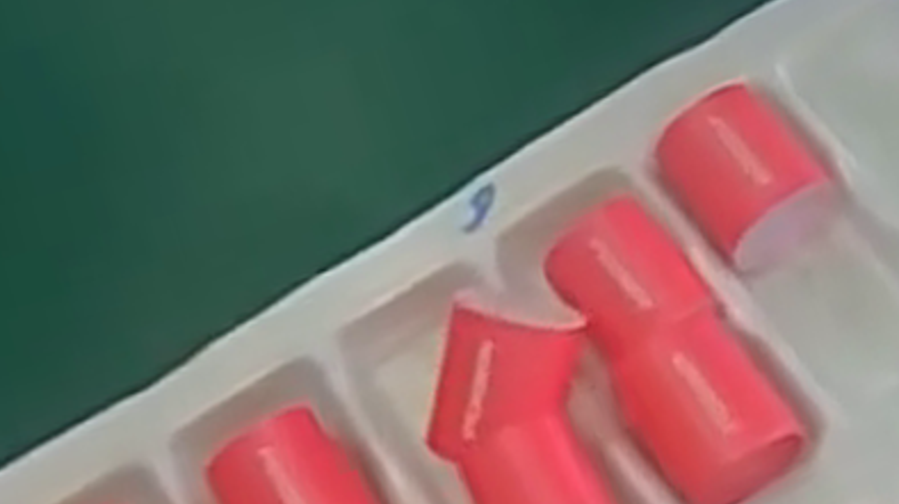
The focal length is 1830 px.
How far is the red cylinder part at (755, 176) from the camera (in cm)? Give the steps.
Edges: (692, 104), (799, 244)
True span ~ 4.3 cm
Apparent span = sqrt((799 - 692)**2 + (244 - 104)**2) = 176 px
Depth = focal length * true span / apparent span = 1830 * 4.3 / 176 = 44.7 cm
